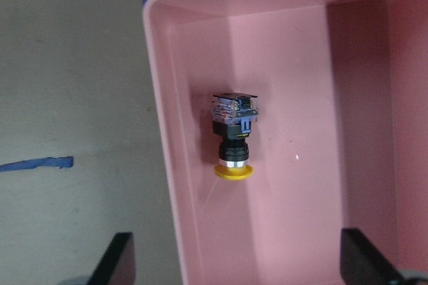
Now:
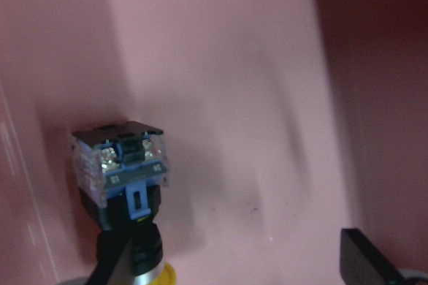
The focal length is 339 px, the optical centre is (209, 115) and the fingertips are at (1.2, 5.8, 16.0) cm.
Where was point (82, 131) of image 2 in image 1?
[216, 95]
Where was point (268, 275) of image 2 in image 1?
[294, 176]
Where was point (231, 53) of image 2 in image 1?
[285, 62]
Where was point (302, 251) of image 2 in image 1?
[312, 165]
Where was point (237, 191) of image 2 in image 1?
[282, 131]
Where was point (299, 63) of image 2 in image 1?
[319, 70]
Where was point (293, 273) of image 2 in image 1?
[307, 176]
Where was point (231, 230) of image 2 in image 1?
[278, 151]
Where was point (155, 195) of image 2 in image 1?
[250, 125]
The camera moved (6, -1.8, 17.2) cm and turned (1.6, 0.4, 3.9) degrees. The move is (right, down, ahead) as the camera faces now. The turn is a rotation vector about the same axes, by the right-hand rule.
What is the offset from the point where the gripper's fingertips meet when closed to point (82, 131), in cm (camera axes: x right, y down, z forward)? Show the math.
Same point in image 1: (216, 95)
Lens distortion: small
With the camera's turn undone = (216, 95) rotated by (-1.6, -0.4, -3.9) degrees = (213, 104)
Disparity in x = 213 − 82 = 131 px
Pixels from centre = 213 − 209 = 4 px
Depth = (focal length × move right − pixels from centre × move ahead) ÷ disparity = (339 × 6 − 4 × 17.2) ÷ 131 = (2034 − 68.8) ÷ 131 = 1965.2 ÷ 131 = 15.0 cm
Right of the camera = (x − centre x) × depth ÷ focal length = (82 − 209) × 15.0 ÷ 339 = -5.6 cm
Down from the camera = (y − centre y) × depth ÷ focal length = (131 − 115) × 15.0 ÷ 339 = 0.7 cm
From the fingertips = (right, down, depth) − fingertips = (-5.6, 0.7, 15.0) − (1.2, 5.8, 16.0) = (-6.8, -5.1, -1.0) cm
If I closed now, would that point be between the fingertips? no
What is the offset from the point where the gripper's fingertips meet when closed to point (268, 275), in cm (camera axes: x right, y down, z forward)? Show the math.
Same point in image 1: (294, 176)
Lens distortion: small
With the camera's turn undone = (294, 176) rotated by (-1.6, -0.4, -3.9) degrees = (296, 180)
Disparity in y = 180 − 275 = -95 px
Pixels from centre = 180 − 115 = 65 px
Depth = (focal length × move down − pixels from centre × move ahead) ÷ disparity = (339 × (-1.8) − 65 × 17.2) ÷ (-95) = (-610.2 − 1118) ÷ (-95) = -1728.2 ÷ (-95) = 18.2 cm
Right of the camera = (x − centre x) × depth ÷ focal length = (268 − 209) × 18.2 ÷ 339 = 3.2 cm
Down from the camera = (y − centre y) × depth ÷ focal length = (275 − 115) × 18.2 ÷ 339 = 8.6 cm
From the fingertips = (right, down, depth) − fingertips = (3.2, 8.6, 18.2) − (1.2, 5.8, 16.0) = (2.0, 2.8, 2.2) cm
If I closed now, would that point be between the fingertips? no
